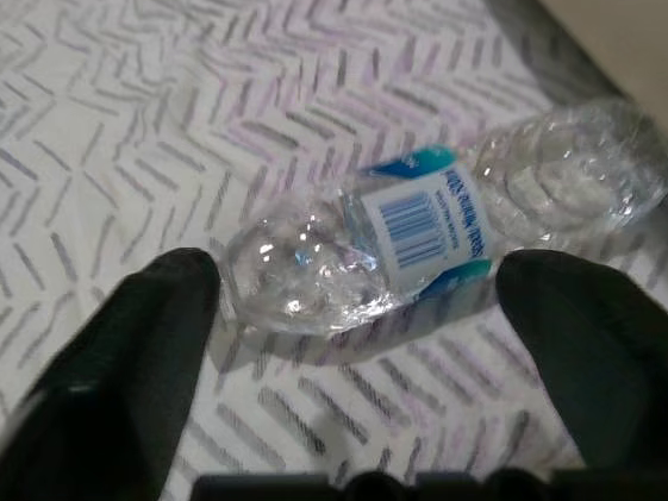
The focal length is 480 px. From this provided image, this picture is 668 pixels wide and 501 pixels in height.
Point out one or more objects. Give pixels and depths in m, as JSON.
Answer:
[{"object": "bottle", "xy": [453, 231], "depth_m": 0.170}]

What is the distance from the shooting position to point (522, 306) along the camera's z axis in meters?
0.098

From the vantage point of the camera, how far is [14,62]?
0.303 metres

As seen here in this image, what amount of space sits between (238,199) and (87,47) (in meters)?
0.171

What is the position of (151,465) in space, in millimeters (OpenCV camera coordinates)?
(-27, 32, 72)

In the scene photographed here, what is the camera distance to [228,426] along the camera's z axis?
0.194m

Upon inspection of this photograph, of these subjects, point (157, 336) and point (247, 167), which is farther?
point (247, 167)

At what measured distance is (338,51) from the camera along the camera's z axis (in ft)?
0.930

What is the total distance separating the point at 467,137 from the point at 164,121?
165 millimetres

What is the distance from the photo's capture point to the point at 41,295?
0.221 metres

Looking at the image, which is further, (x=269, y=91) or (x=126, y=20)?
(x=126, y=20)

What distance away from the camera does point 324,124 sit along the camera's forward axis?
0.255 meters

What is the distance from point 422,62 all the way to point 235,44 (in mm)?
116

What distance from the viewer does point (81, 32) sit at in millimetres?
312

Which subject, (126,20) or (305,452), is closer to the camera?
(305,452)

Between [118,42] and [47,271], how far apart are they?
0.540ft

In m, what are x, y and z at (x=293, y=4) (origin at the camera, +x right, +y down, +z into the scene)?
(-0.027, -0.163, 0.311)

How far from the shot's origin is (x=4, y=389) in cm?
20.3
